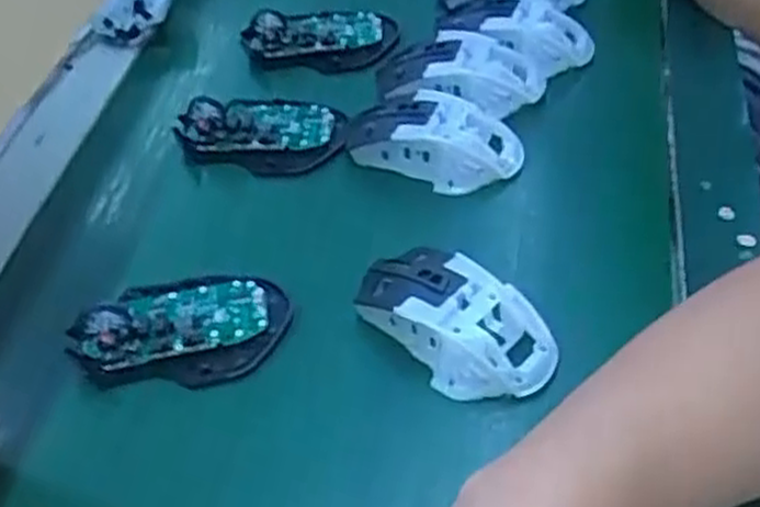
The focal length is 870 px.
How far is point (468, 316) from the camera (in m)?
0.448
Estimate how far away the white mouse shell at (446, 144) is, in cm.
56.6
